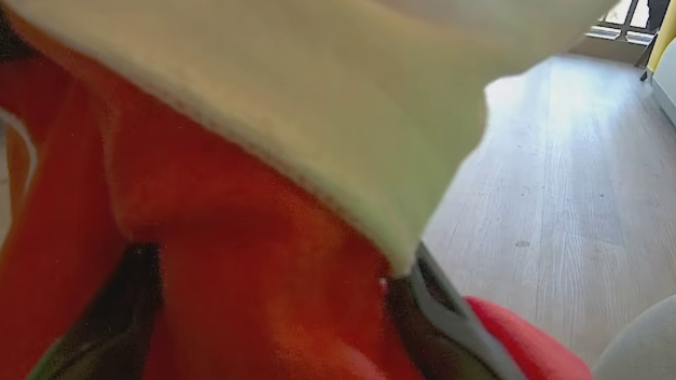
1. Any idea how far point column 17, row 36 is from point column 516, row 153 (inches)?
about 71.4 in
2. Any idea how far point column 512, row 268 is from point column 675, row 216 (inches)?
about 24.3 in
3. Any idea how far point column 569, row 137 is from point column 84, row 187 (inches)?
about 82.9 in
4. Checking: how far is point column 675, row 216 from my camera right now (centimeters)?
about 150.6 cm
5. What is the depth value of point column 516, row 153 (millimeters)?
about 1796 mm
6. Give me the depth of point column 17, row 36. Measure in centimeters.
about 9.2 cm
